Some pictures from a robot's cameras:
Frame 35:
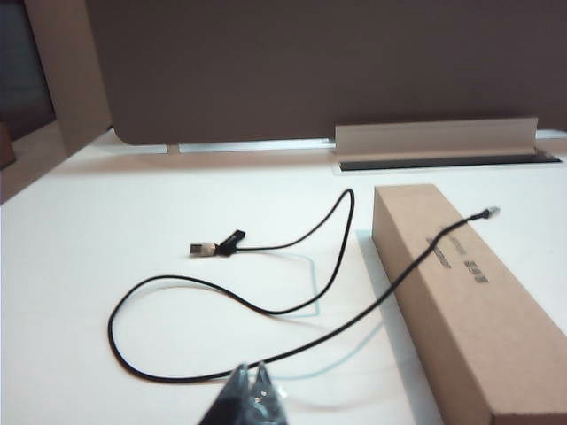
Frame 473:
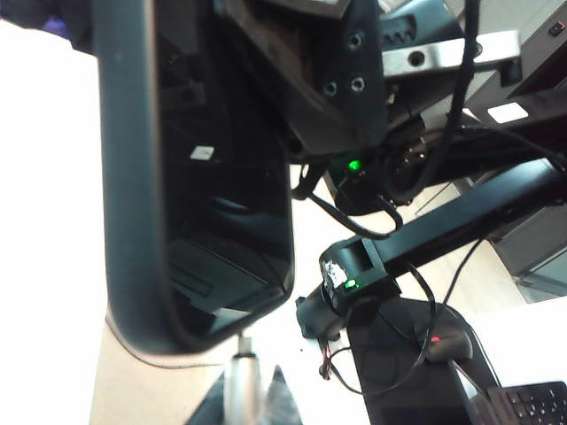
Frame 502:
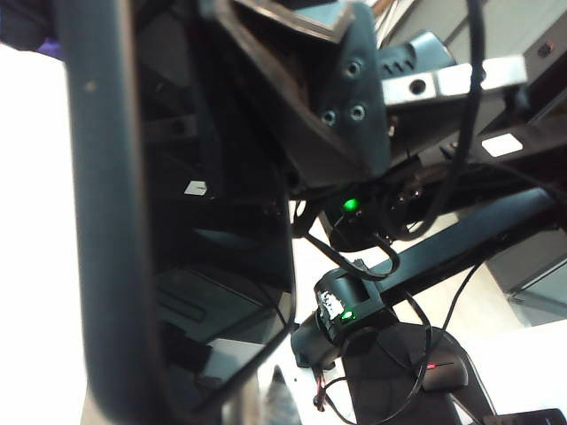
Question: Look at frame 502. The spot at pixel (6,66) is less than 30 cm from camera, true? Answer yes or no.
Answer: no

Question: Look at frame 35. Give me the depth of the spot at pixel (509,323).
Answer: 24.8 cm

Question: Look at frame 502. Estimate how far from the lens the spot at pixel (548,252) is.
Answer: 262.5 cm

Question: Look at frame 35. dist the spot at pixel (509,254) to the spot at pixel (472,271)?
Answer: 17.2 cm

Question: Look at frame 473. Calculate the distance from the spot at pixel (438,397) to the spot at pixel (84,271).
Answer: 46.8 cm

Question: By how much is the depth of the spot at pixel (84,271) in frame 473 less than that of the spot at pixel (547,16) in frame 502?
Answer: 197.7 cm

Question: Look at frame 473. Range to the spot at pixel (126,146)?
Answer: 5.8 cm

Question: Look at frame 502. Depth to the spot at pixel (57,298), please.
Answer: 38.3 cm

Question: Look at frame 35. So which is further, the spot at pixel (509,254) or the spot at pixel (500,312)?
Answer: the spot at pixel (509,254)

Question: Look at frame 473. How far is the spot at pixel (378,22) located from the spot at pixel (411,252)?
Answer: 31.4 cm

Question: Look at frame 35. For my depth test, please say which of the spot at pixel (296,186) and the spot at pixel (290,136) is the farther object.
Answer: the spot at pixel (290,136)

